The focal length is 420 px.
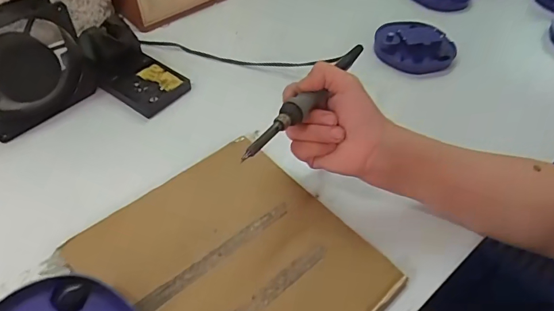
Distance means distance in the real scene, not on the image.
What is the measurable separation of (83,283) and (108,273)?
0.130ft

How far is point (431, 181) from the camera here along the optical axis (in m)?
0.388

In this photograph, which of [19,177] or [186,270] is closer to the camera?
[186,270]

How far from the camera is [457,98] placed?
1.966ft

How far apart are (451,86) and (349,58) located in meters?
0.224

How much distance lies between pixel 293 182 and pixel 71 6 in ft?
1.314

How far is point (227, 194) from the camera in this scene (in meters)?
0.408

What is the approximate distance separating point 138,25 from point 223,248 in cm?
39.7

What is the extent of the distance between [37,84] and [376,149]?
35.6cm

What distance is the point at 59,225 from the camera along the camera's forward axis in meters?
0.408

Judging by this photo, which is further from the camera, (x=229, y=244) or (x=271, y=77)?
(x=271, y=77)

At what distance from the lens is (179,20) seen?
0.623m

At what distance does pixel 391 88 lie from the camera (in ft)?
1.860

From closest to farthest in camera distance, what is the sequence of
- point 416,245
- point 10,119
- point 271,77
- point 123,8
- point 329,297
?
point 329,297
point 416,245
point 10,119
point 271,77
point 123,8

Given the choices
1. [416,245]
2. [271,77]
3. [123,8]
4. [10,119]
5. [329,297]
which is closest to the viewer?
[329,297]

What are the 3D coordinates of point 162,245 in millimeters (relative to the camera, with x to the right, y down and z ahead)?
(-102, 81, 373)

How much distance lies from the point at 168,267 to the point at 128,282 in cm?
3.4

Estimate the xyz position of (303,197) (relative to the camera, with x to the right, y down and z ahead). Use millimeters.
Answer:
(26, 42, 419)

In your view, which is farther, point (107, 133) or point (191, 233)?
point (107, 133)

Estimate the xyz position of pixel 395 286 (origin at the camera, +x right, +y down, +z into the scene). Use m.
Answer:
(0.103, 0.113, 0.363)

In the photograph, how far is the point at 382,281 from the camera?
1.207 ft

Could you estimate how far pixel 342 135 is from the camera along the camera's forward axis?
1.212 feet

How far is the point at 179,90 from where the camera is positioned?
19.98 inches
